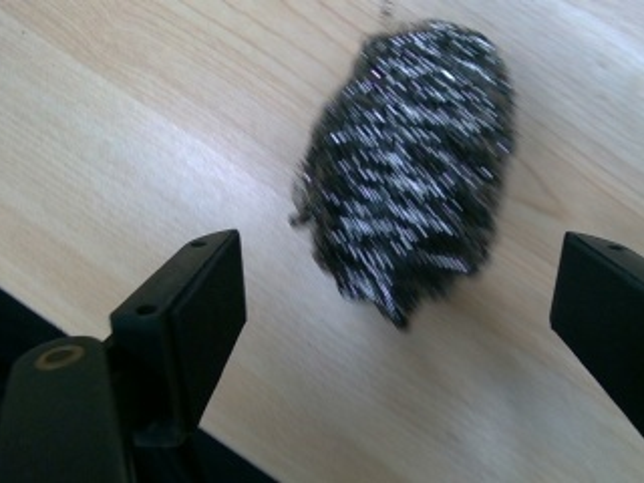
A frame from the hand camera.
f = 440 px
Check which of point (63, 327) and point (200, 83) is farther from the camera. point (63, 327)
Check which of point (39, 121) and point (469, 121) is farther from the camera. point (39, 121)
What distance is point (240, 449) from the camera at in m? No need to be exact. 0.16 metres
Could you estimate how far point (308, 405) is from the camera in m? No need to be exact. 0.15 metres
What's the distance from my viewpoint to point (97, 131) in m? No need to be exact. 0.16 metres
